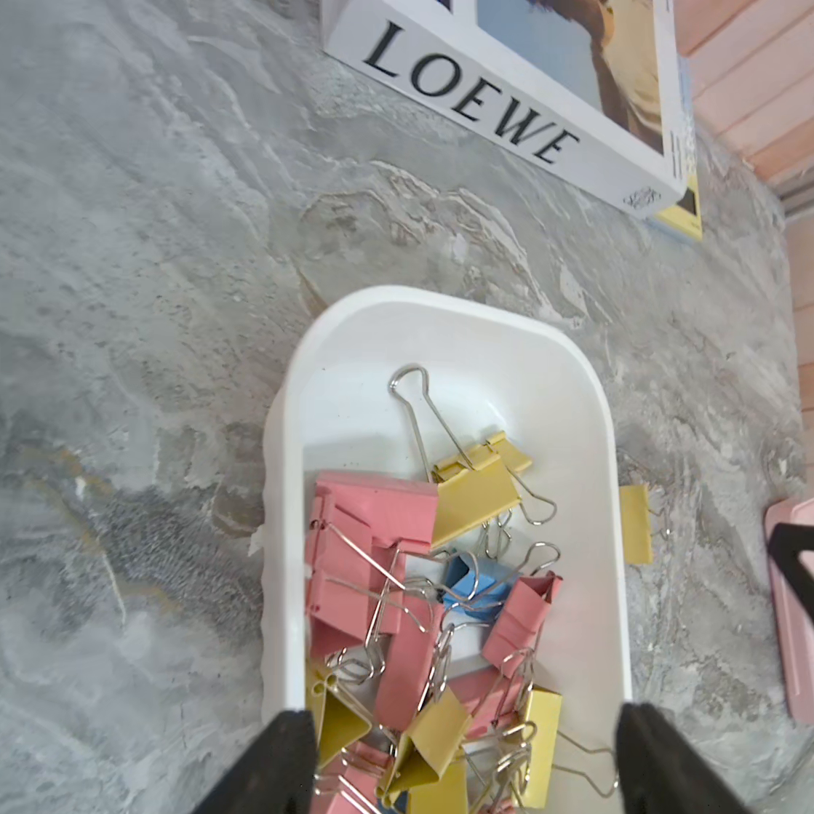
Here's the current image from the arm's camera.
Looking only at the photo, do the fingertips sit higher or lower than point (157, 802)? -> higher
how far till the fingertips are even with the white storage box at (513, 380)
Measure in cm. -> 17.0
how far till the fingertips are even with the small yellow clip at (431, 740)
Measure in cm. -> 6.1
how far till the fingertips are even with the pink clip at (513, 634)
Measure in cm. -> 11.3
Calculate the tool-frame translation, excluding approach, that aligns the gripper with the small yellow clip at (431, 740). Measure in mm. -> left: 13, then down: 95
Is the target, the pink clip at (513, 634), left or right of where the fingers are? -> right
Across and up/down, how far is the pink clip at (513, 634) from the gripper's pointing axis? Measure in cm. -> right: 2.4, then down: 9.8
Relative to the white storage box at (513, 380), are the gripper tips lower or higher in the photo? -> lower
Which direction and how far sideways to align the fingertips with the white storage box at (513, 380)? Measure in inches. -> right: 0.9
